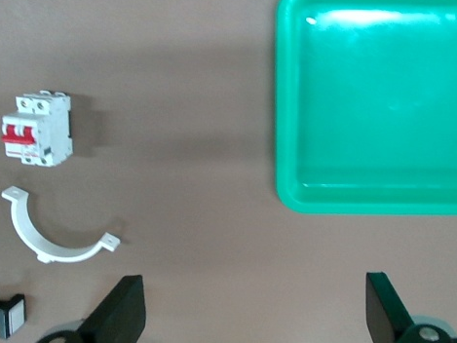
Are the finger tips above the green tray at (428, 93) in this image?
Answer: No.
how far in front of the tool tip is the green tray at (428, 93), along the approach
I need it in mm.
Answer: 284 mm.
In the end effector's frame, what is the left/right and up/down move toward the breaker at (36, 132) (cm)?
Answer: Left 24.3 cm; up 4.4 cm.
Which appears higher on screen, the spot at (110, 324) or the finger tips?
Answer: The finger tips.
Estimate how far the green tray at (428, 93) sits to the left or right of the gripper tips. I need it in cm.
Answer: Right 18.6 cm.
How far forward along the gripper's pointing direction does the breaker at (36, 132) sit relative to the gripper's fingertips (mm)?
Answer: 238 mm.
